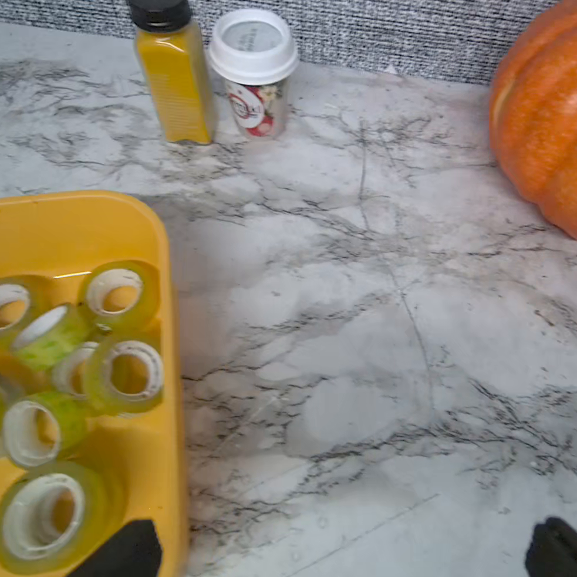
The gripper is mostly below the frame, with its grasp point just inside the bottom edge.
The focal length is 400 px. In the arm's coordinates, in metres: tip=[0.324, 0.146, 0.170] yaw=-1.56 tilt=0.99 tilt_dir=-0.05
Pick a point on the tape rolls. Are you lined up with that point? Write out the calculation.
Tape rolls: pixel (122, 370)
Where the gripper would land if it went straight down: (323, 560)
Offset right in the image ≈ -0.134 m
Offset up in the image ≈ 0.098 m
Image right, in the arm's axes = (cos(yaw), sin(yaw)) = (cos(-1.56), sin(-1.56)) = (0.011, -1.000)
Image up, in the arm's axes = (-sin(yaw), cos(yaw)) = (1.000, 0.011)
Move = offset right × image right + offset up × image up = -0.134 × (0.011, -1.000) + 0.098 × (1.000, 0.011) = (0.097, 0.135) m
Target = tip + move = (0.324, 0.146) + (0.097, 0.135) = (0.421, 0.281) m
Distance to move = √(0.097² + 0.135²) = 0.166 m
Lined up (within 0.02 m)? 0.166 ≥ 0.02, so no
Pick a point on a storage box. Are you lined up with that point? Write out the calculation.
Storage box: pixel (171, 345)
Where the gripper would land if it went straight down: (323, 560)
Offset right in the image ≈ -0.088 m
Offset up in the image ≈ 0.094 m
Image right, in the arm's axes = (cos(yaw), sin(yaw)) = (cos(-1.56), sin(-1.56)) = (0.011, -1.000)
Image up, in the arm's axes = (-sin(yaw), cos(yaw)) = (1.000, 0.011)
Move = offset right × image right + offset up × image up = -0.088 × (0.011, -1.000) + 0.094 × (1.000, 0.011) = (0.093, 0.089) m
Target = tip + move = (0.324, 0.146) + (0.093, 0.089) = (0.417, 0.235) m
Distance to move = √(0.093² + 0.089²) = 0.129 m
Lined up (within 0.02 m)? 0.129 ≥ 0.02, so no
